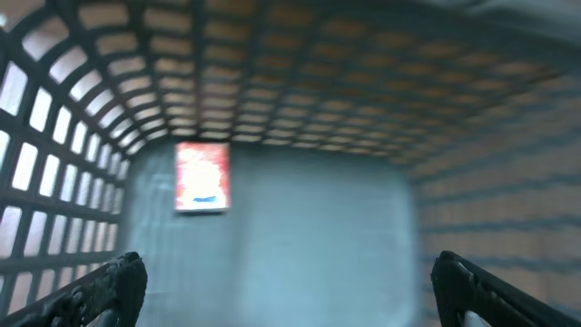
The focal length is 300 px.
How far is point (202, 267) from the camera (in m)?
0.316
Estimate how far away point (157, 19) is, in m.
0.174
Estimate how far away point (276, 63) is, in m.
0.214
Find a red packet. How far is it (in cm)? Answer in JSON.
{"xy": [201, 175], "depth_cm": 31.1}
